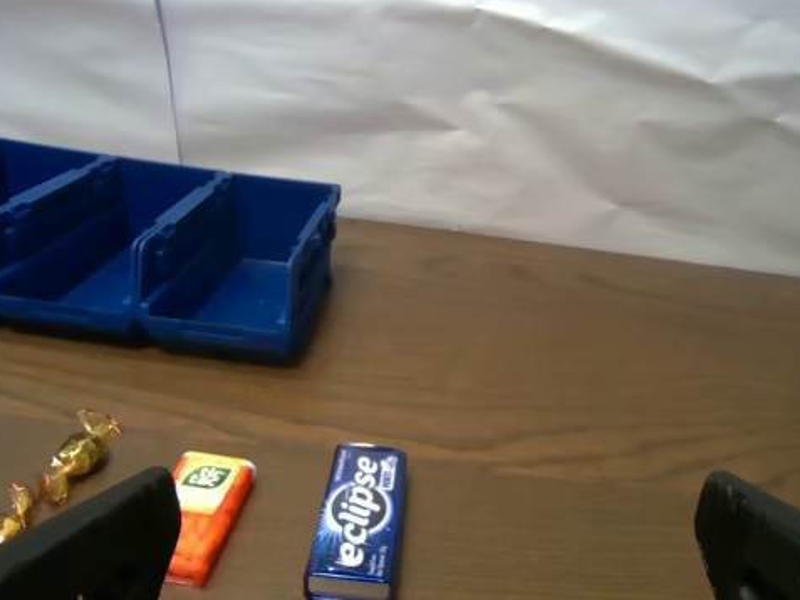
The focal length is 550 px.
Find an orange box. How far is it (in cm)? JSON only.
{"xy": [207, 500], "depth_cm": 9.4}
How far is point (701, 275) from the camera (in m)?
0.61
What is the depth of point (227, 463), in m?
0.28
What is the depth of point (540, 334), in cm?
46.2
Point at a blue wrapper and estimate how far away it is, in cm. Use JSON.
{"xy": [356, 540], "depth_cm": 24.4}
